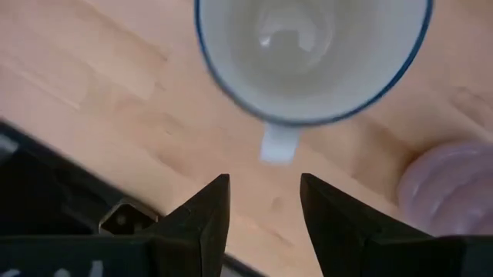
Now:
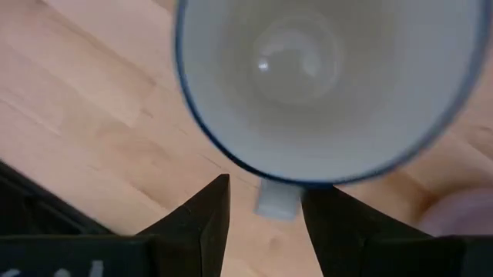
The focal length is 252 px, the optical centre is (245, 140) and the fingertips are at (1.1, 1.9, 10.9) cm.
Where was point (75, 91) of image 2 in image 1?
[94, 70]
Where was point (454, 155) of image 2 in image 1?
[437, 114]
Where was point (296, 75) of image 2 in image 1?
[294, 50]
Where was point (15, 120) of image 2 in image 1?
[40, 98]
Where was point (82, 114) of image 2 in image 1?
[100, 90]
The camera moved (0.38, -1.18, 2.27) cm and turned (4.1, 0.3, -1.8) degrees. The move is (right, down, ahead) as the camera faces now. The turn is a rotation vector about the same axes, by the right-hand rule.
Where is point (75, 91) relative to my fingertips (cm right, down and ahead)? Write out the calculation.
Same point in image 1: (94, 70)
Lens distortion: small
With the camera's turn undone = (94, 70) rotated by (-4.1, -0.3, 1.8) degrees = (97, 84)
Shift in x = 97 - 75 = 22 px
Pixels from centre = 97 - 245 = -148 px
Depth = (focal length × move right - pixels from centre × move ahead) / shift = (252 × 0.38 - (-148) × 2.27) / 22 = (95.76 - (-335.96)) / 22 = 431.72 / 22 = 19.6 cm
Right of the camera ≈ -13.4 cm
Down from the camera ≈ -3.8 cm
Offset = (right, down, depth) - fingertips = (-13.4, -3.8, 19.6) - (1.1, 1.9, 10.9) = (-14.5, -5.7, 8.7) cm
Between the fingers? no
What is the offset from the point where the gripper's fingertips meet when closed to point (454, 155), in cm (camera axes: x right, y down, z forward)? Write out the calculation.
Same point in image 1: (437, 114)
Lens distortion: small
With the camera's turn undone = (437, 114) rotated by (-4.1, -0.3, 1.8) degrees = (435, 138)
Shift in x = 435 - 454 = -19 px
Pixels from centre = 435 - 245 = 190 px
Depth = (focal length × move right - pixels from centre × move ahead) / shift = (252 × 0.38 - 190 × 2.27) / (-19) = (95.76 - 431.3) / (-19) = -335.54 / (-19) = 17.7 cm
Right of the camera ≈ 14.9 cm
Down from the camera ≈ 1.0 cm
Offset = (right, down, depth) - fingertips = (14.9, 1.0, 17.7) - (1.1, 1.9, 10.9) = (13.8, -0.9, 6.8) cm
Between the fingers? no
